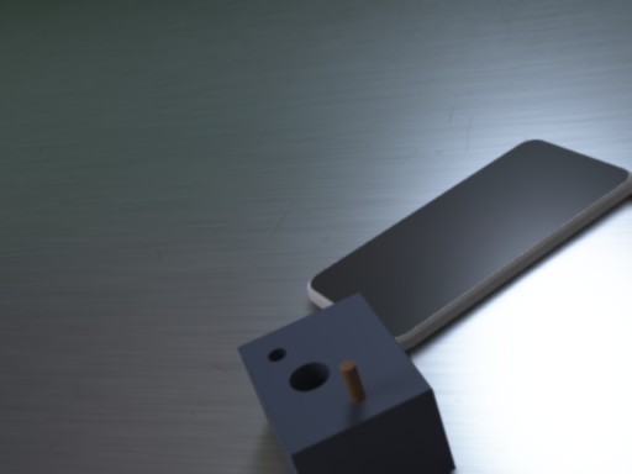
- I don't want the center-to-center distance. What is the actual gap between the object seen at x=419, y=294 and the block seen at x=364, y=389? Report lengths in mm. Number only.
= 7
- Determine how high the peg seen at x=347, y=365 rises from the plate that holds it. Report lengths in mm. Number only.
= 16
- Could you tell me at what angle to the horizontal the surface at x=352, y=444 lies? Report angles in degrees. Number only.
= 90
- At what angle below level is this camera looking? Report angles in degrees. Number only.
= 32
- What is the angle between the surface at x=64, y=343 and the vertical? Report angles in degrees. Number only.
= 90
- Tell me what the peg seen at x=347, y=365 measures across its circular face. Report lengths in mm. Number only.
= 6
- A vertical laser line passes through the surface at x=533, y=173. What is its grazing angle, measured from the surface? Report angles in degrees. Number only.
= 90
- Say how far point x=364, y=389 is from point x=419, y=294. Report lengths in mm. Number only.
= 100
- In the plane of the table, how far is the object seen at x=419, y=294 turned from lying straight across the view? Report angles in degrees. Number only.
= 34
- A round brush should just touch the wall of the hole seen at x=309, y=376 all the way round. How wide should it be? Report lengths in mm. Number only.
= 16
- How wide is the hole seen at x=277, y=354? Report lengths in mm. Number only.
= 8
